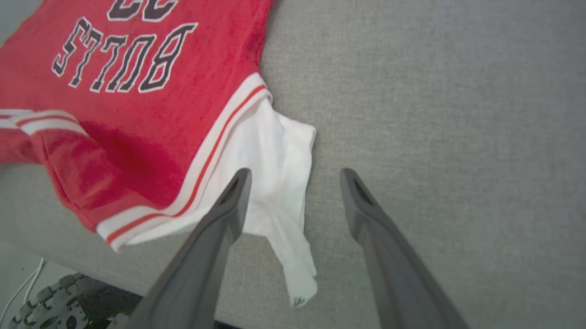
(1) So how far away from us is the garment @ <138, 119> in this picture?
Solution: 177 millimeters
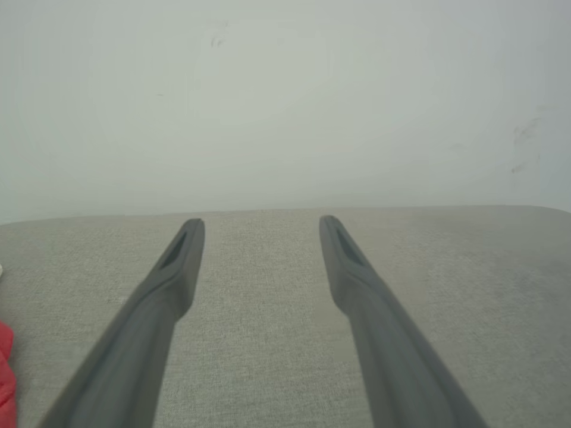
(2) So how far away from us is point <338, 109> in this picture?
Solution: 594 millimeters
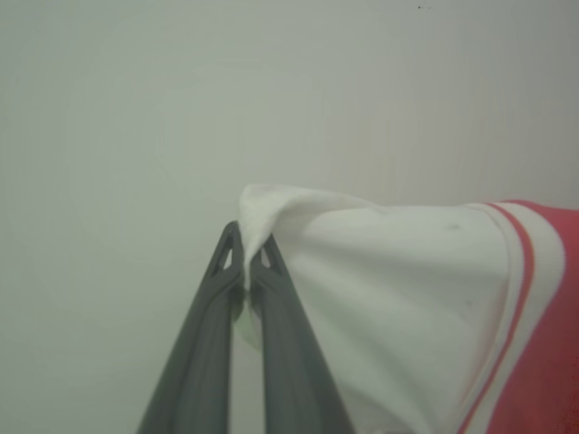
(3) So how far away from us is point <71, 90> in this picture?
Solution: 287 millimeters
